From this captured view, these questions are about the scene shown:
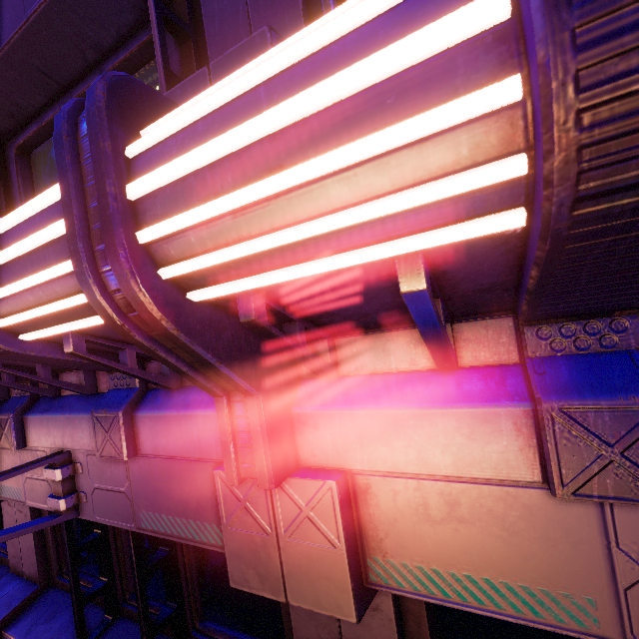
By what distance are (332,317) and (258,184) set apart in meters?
0.83

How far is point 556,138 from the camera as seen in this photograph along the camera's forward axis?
599 millimetres

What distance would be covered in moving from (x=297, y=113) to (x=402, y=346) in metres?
1.26

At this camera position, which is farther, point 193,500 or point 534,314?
point 193,500

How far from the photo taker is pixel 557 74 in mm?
560

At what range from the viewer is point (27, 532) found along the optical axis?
268 centimetres

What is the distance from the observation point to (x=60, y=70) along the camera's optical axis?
11.3ft

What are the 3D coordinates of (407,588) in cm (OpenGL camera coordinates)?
(46, -140, -166)

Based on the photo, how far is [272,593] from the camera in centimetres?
189

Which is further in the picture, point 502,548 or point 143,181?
point 502,548

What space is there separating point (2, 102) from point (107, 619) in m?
6.17

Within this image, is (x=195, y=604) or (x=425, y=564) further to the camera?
(x=195, y=604)

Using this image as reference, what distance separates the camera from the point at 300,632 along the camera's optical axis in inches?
97.7

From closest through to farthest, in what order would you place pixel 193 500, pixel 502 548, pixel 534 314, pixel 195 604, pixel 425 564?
1. pixel 534 314
2. pixel 502 548
3. pixel 425 564
4. pixel 193 500
5. pixel 195 604

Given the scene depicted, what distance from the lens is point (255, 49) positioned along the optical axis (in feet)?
5.73

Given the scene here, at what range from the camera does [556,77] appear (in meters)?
0.56

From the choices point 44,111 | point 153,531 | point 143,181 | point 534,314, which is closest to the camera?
point 143,181

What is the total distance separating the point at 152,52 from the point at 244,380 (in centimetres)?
364

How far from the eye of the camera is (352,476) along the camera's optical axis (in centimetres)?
177

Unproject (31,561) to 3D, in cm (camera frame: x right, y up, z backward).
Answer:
(-396, -333, -439)

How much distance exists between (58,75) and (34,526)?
4518 mm

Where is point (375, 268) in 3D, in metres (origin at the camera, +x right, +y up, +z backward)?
(0.20, 0.18, -1.11)

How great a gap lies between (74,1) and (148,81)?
72cm
